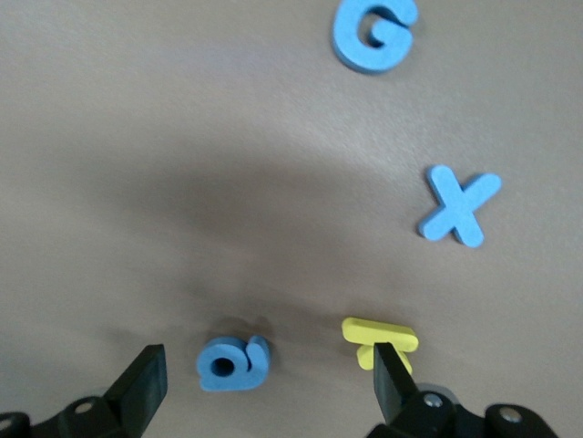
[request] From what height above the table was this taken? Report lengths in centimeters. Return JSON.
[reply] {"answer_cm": 15.4}
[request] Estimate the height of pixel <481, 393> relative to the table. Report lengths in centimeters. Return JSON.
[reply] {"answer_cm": 0.0}
